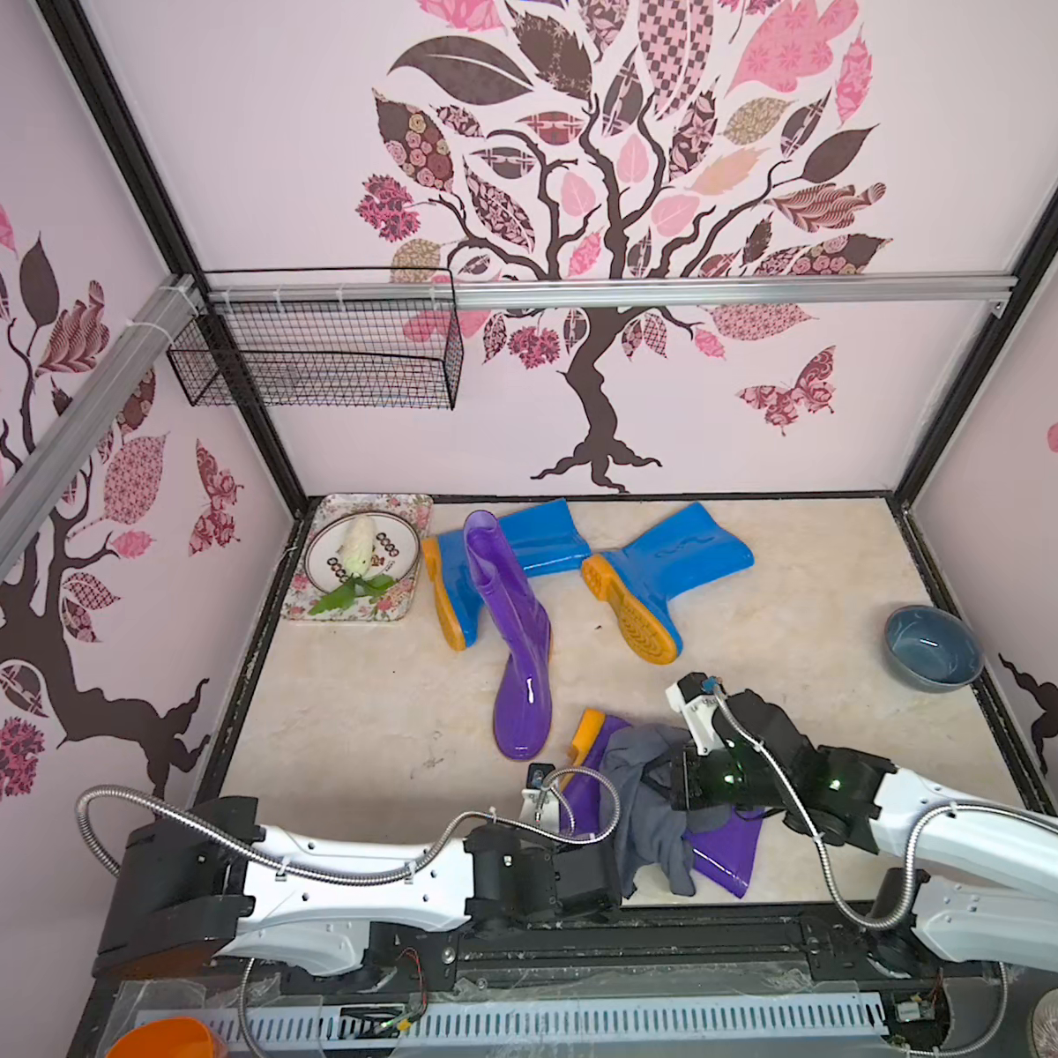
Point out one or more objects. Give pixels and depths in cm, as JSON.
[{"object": "white patterned plate", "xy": [397, 548], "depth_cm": 113.9}, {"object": "floral square tray", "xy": [358, 558], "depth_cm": 108.3}, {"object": "grey-blue bowl", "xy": [927, 649], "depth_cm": 100.5}, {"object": "white slotted cable duct", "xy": [276, 1028], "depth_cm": 70.8}, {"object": "orange round object", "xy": [177, 1037], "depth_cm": 64.4}, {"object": "black wire basket", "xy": [333, 330], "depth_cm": 94.8}]
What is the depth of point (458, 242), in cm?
90.0
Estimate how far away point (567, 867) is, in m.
0.591
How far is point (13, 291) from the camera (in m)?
0.644
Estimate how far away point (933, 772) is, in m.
0.898
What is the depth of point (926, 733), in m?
0.935
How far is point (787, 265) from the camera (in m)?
0.944
